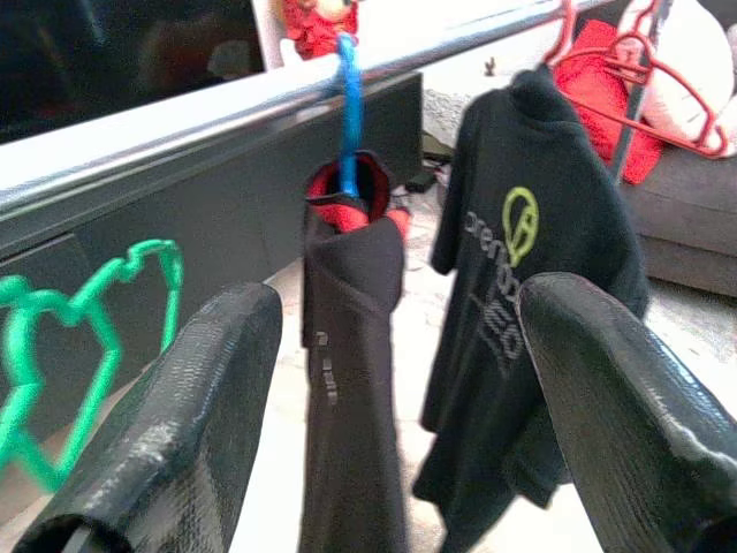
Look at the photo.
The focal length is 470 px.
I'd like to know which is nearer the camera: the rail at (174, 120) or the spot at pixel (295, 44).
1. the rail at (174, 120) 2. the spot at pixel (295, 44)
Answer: 1
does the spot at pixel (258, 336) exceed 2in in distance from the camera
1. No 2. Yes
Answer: 2
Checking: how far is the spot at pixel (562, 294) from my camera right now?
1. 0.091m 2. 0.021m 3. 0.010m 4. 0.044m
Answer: 1
